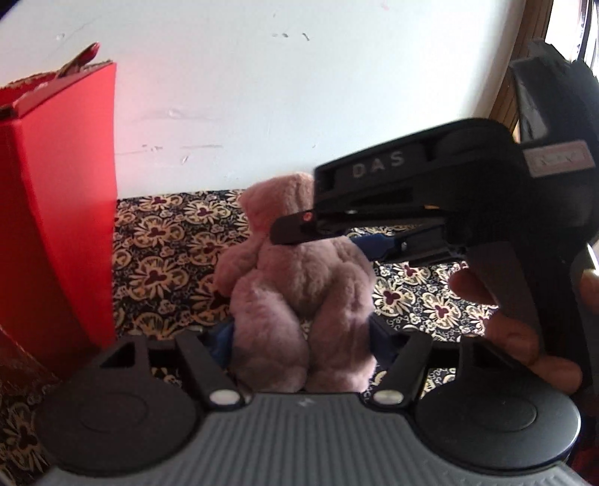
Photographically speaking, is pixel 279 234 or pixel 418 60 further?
pixel 418 60

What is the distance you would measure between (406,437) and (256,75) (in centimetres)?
30.7

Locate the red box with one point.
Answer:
(56, 209)

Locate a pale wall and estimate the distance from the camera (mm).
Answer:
(281, 94), 268 mm

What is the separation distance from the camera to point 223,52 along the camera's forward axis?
0.702ft

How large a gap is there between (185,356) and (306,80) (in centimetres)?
29.4

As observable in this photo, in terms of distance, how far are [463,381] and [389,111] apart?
0.36 metres

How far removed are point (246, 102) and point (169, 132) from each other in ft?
0.28

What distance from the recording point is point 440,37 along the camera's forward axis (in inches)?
10.41

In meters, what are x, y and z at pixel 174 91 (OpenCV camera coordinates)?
(-0.128, -0.158, 0.218)

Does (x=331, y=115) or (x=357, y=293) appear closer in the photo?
(x=357, y=293)

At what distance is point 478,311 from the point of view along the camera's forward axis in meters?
0.27

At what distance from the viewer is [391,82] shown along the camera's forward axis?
30.4 cm

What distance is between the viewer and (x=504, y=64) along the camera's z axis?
0.34 m

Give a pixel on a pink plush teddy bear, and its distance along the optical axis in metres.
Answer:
(296, 284), 0.139 metres

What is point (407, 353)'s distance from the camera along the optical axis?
0.08 metres

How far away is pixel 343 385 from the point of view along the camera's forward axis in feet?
0.40

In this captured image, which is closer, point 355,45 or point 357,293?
point 357,293

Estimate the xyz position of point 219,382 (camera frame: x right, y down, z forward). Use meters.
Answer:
(-0.023, 0.036, 0.068)

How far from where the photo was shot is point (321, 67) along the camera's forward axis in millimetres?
261
